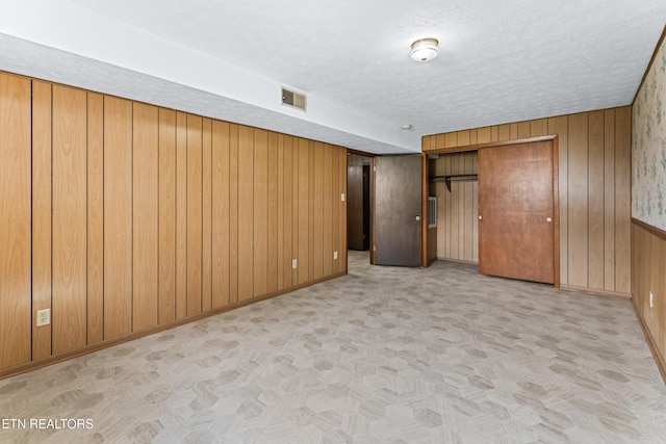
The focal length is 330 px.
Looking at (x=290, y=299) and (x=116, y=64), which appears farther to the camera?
(x=290, y=299)

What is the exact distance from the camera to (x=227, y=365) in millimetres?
2418

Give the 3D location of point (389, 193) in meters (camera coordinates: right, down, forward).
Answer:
(1.05, -0.52, 6.06)

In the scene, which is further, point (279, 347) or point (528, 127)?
point (528, 127)

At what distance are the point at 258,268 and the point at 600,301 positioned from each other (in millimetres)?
4145

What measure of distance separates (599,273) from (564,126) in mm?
1991

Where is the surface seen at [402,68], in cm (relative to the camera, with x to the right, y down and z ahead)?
(61, -135, 286)

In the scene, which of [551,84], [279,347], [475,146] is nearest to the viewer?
[279,347]

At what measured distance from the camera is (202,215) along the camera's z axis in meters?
3.43

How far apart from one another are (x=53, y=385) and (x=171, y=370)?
711 millimetres

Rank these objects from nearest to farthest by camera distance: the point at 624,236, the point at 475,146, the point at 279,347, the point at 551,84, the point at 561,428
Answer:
the point at 561,428 → the point at 279,347 → the point at 551,84 → the point at 624,236 → the point at 475,146

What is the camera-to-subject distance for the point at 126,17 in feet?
6.91

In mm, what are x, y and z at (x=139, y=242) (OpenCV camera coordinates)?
(-1752, 189, 2967)

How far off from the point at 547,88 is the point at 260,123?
10.0ft

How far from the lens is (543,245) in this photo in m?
4.71

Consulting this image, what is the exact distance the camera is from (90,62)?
2.11m

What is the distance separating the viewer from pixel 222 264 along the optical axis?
3633 mm

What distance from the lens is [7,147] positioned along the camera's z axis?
2281mm

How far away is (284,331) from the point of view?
120 inches

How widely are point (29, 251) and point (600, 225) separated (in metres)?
5.92

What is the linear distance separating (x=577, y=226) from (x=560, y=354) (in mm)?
2522

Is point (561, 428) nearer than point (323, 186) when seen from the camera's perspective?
Yes

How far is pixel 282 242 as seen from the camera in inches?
170
